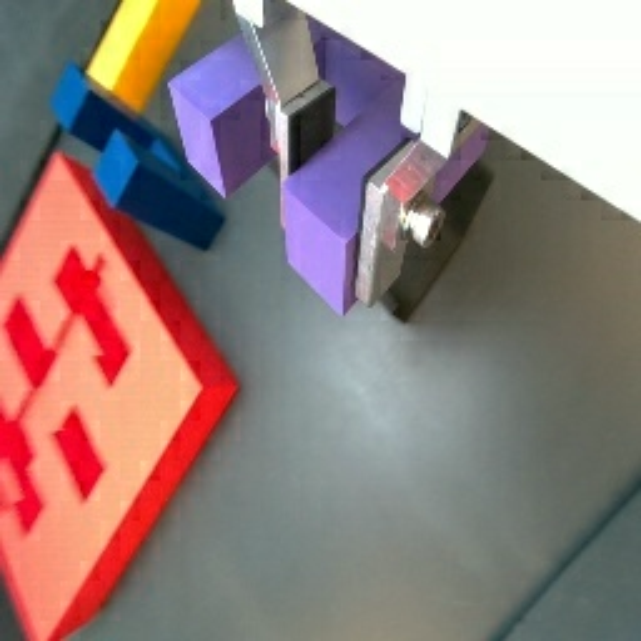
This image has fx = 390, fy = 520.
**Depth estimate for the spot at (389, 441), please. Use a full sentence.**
The spot at (389, 441) sits 28.0 cm from the camera.

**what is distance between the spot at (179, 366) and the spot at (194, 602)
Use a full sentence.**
A string stretched from the spot at (179, 366) to the spot at (194, 602) would measure 16.1 cm.

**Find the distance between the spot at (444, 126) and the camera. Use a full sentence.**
In camera coordinates, the spot at (444, 126) has a depth of 10.1 cm.

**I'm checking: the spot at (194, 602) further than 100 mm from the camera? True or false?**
True.

